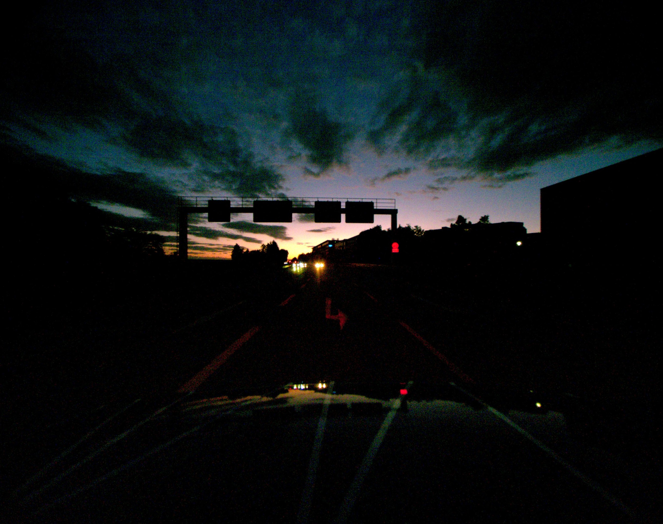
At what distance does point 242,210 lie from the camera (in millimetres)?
23168

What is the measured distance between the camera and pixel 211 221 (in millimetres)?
23963

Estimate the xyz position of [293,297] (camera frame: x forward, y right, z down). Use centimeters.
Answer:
(1133, -194, 162)

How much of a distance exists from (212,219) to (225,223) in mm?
1398

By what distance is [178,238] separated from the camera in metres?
22.9

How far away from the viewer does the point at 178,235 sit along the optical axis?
2281 cm

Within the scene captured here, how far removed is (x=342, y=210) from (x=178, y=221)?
16.4 metres

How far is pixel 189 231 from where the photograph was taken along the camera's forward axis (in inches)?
945

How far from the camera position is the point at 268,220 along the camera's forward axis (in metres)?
24.2

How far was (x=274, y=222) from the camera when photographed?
24242 millimetres

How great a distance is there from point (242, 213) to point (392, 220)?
1536 centimetres

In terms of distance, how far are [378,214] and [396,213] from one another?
1751mm

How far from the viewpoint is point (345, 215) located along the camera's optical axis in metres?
24.4

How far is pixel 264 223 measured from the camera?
24139mm

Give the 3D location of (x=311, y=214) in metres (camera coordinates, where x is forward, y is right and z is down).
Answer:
(23.88, -2.15, -5.19)

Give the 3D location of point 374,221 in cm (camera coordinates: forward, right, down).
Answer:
(2482, 443, -461)
